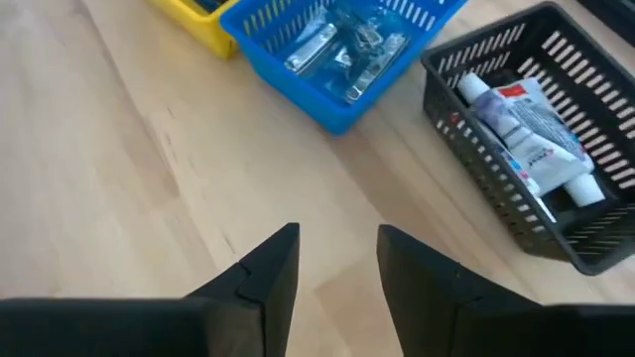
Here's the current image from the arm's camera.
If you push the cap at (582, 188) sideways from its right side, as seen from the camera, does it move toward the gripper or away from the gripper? toward the gripper
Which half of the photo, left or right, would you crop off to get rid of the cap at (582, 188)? right
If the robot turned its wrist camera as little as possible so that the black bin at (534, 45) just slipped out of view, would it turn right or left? left
